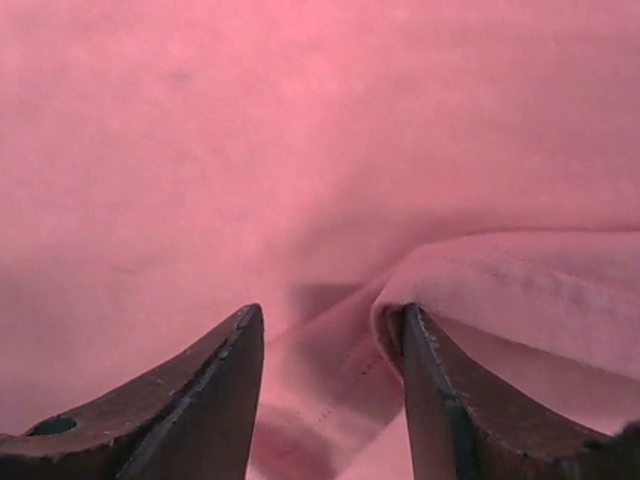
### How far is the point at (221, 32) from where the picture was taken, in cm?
15.7 centimetres.

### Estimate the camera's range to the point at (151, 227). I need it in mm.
175 millimetres.

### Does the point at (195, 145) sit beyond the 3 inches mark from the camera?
Yes.

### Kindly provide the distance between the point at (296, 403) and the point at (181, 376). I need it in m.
0.078 metres.

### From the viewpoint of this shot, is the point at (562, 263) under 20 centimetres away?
Yes.

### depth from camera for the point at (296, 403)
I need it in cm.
17.2 centimetres.

